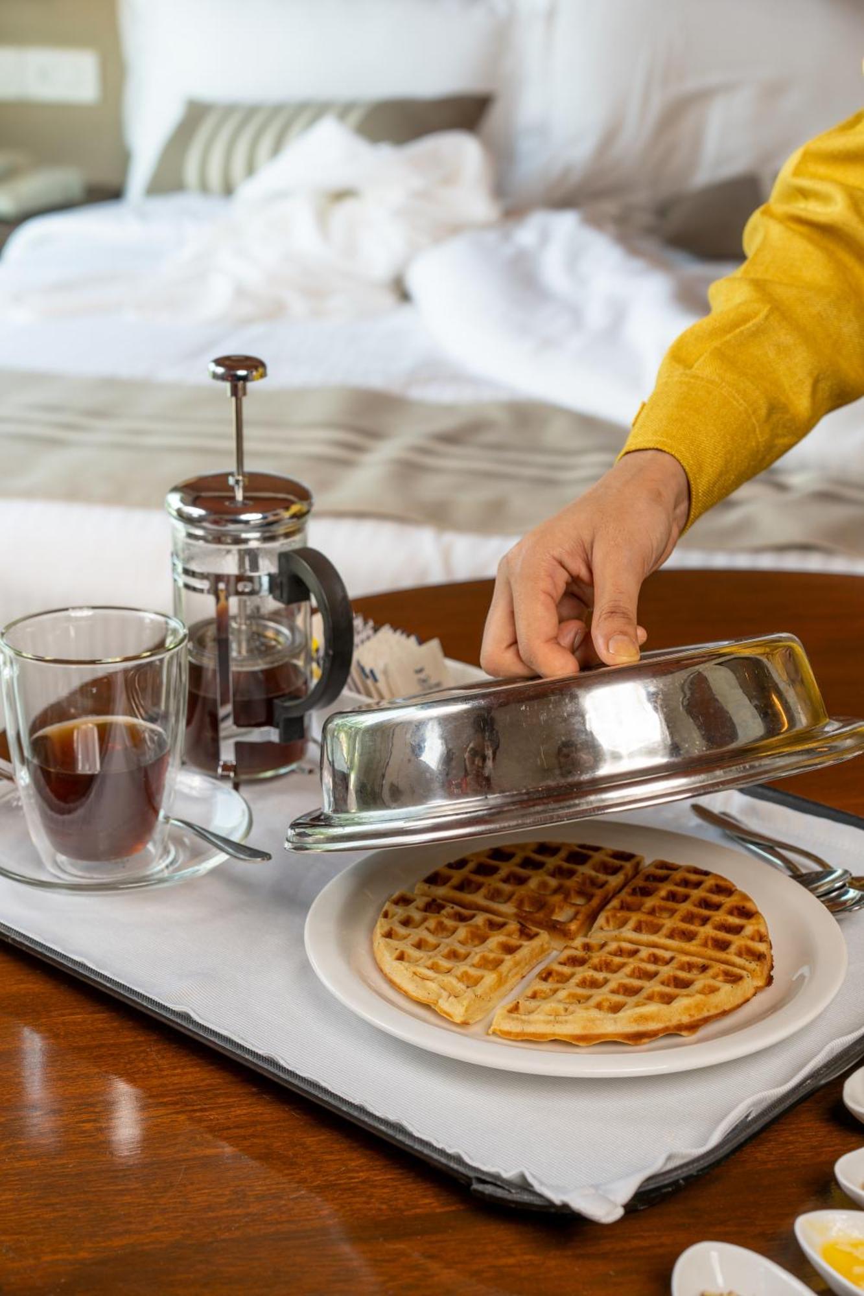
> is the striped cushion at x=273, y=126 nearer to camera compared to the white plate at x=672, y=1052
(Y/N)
N
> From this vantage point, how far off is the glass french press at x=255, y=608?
about 1.24 metres
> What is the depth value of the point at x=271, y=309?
about 2.47 metres
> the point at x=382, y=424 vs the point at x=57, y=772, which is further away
the point at x=382, y=424
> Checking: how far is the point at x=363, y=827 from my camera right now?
about 0.97 metres
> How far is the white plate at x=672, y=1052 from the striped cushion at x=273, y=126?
about 2.47 metres
